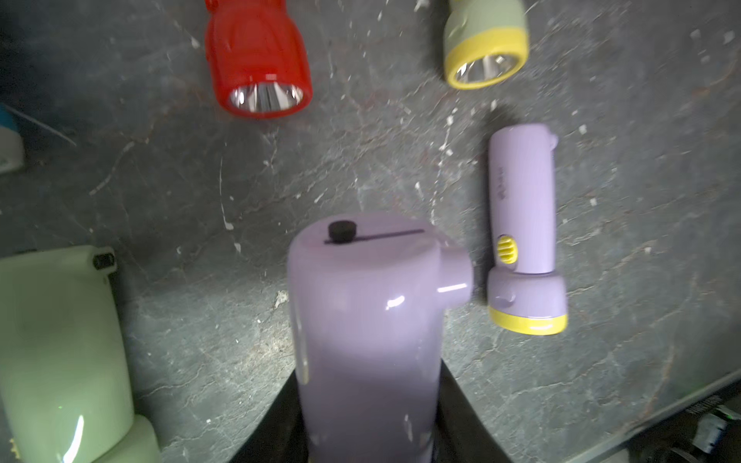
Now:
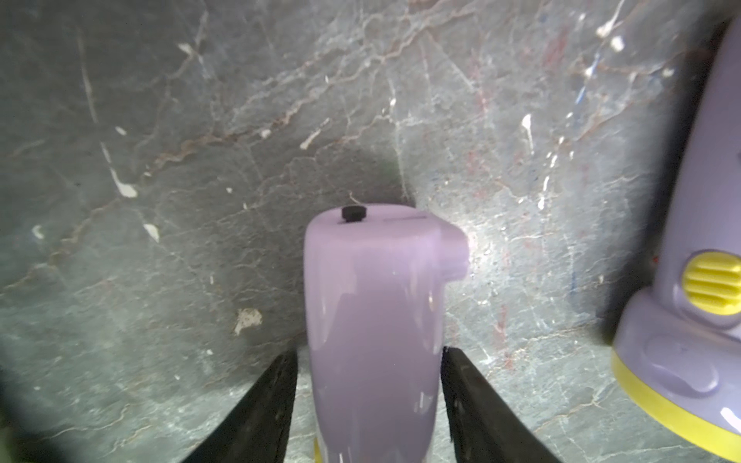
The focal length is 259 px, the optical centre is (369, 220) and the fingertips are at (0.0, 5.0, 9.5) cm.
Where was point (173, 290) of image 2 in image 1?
[243, 280]
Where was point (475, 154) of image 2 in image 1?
[396, 201]
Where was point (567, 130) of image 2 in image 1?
[436, 188]
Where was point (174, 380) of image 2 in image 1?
[235, 343]
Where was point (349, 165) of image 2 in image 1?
[337, 209]
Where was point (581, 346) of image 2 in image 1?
[475, 307]
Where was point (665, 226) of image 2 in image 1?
[491, 230]
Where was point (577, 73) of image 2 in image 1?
[435, 164]
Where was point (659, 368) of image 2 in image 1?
[498, 298]
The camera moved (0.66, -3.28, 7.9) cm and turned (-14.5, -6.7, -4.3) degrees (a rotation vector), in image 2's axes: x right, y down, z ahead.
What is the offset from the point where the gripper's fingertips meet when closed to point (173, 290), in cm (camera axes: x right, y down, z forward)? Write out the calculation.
In image 1: (243, 280)
Lens distortion: small
Corrected for the turn = (243, 280) rotated by (14.5, 6.7, 4.3) degrees = (279, 204)
Shift in x = 279 − 173 = 106 px
Pixels from centre = 279 − 369 = -90 px
Depth = (focal length × move right − pixels from centre × move ahead) ÷ shift = (259 × 0.66 − (-90) × 7.9) ÷ 106 = (170.94 − (-711)) ÷ 106 = 881.94 ÷ 106 = 8.3 cm
Right of the camera = (x − centre x) × depth ÷ focal length = (173 − 369) × 8.3 ÷ 259 = -6.3 cm
Down from the camera = (y − centre y) × depth ÷ focal length = (290 − 220) × 8.3 ÷ 259 = 2.2 cm
From the fingertips = (right, down, depth) − fingertips = (-6.3, 2.2, 8.3) − (0.0, 5.0, 9.5) = (-6.3, -2.8, -1.2) cm
Is that point where the fingertips would close? no
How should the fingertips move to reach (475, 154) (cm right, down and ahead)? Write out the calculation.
In image 1: (396, 201)
Lens distortion: small
Corrected for the turn = (396, 201) rotated by (14.5, 6.7, 4.3) degrees = (434, 135)
Shift in x = 434 − 475 = -41 px
Pixels from centre = 434 − 369 = 65 px
Depth = (focal length × move right − pixels from centre × move ahead) ÷ shift = (259 × 0.66 − 65 × 7.9) ÷ (-41) = (170.94 − 513.5) ÷ (-41) = -342.56 ÷ (-41) = 8.4 cm
Right of the camera = (x − centre x) × depth ÷ focal length = (475 − 369) × 8.4 ÷ 259 = 3.4 cm
Down from the camera = (y − centre y) × depth ÷ focal length = (154 − 220) × 8.4 ÷ 259 = -2.1 cm
From the fingertips = (right, down, depth) − fingertips = (3.4, -2.1, 8.4) − (0.0, 5.0, 9.5) = (3.4, -7.1, -1.1) cm
Is that point where the fingertips would close? no
